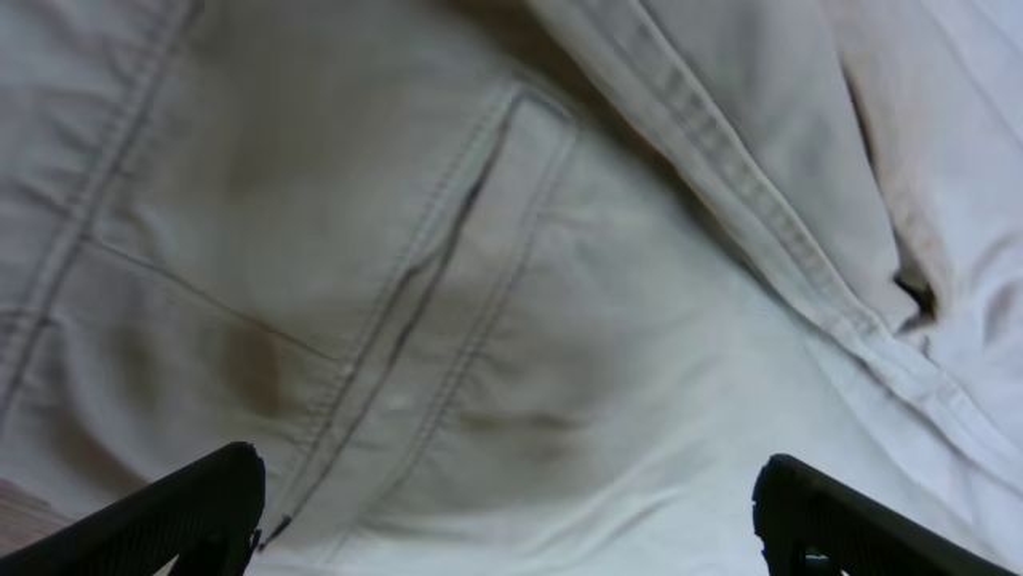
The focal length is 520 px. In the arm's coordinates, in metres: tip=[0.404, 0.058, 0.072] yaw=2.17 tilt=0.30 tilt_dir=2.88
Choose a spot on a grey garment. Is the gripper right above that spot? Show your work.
Grey garment: pixel (363, 263)
Spot straight below the gripper: (454, 332)
Gap right in the picture ≈ -0.027 m
Gap up in the picture ≈ 0.024 m
Picture right, in the arm's axes = (cos(yaw), sin(yaw)) = (cos(2.17), sin(2.17)) = (-0.564, 0.826)
Picture up, in the arm's axes = (-sin(yaw), cos(yaw)) = (-0.826, -0.564)
Move = gap right × picture right + gap up × picture up = -0.027 × (-0.564, 0.826) + 0.024 × (-0.826, -0.564) = (-0.005, -0.036) m
Target = tip + move = (0.404, 0.058) + (-0.005, -0.036) = (0.399, 0.022) m
Distance to move = √((-0.005)² + (-0.036)²) = 0.036 m
Lined up (within 0.02 m)? 0.036 ≥ 0.02, so no
